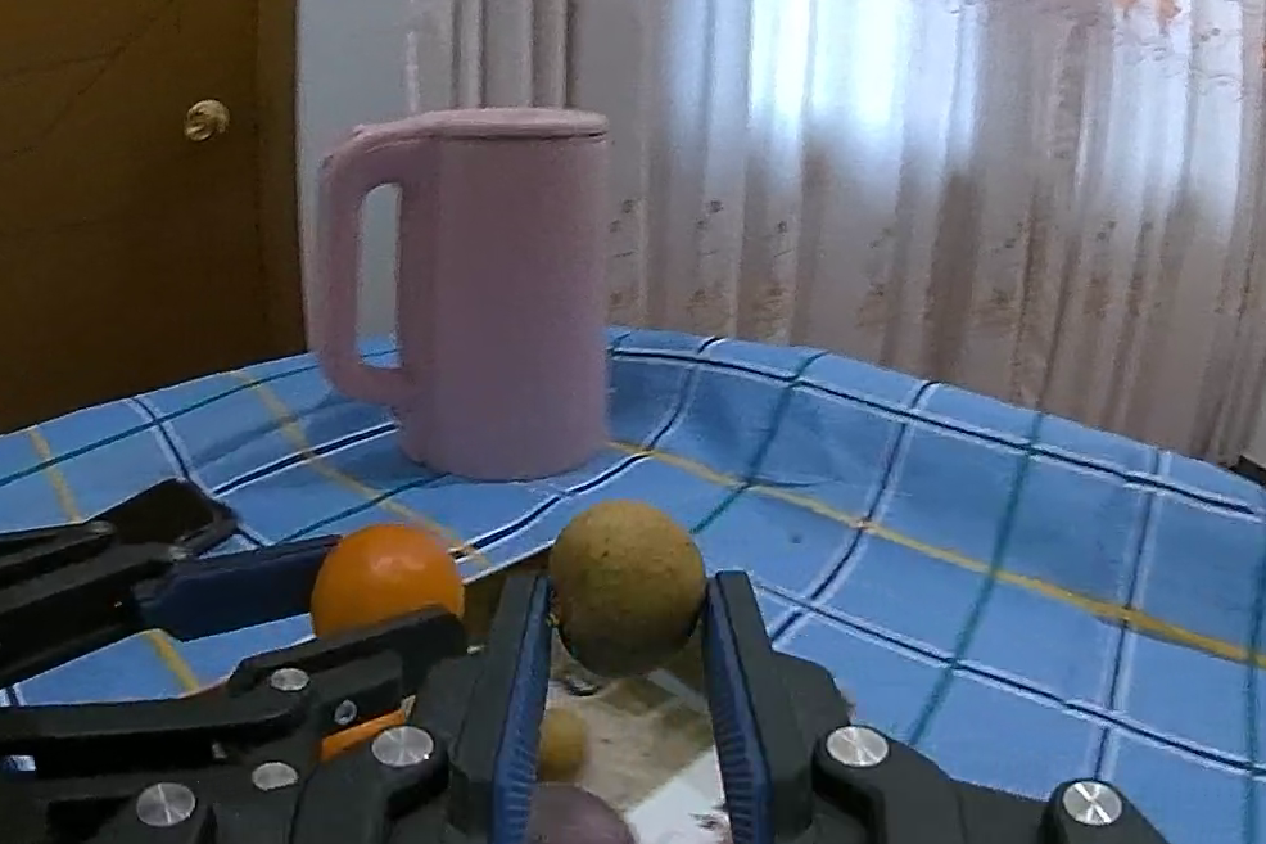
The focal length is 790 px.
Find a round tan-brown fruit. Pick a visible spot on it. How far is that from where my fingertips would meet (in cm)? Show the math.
Where the fingertips would meet: at (625, 608), depth ≈ 12.9 cm
Round tan-brown fruit: at (625, 587), depth ≈ 10.9 cm
Ahead = object depth − fingertip depth = 10.9 − 12.9 = -2.0 cm
Right of the fingertips ≈ 0.0 cm
Down from the fingertips ≈ -0.9 cm
Total distance = √(ahead² + right² + down²) = √((-2.0)² + 0.0² + (-0.9)²) = 2.2 cm
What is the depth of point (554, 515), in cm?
43.3
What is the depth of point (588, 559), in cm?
11.2
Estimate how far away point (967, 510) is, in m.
0.404
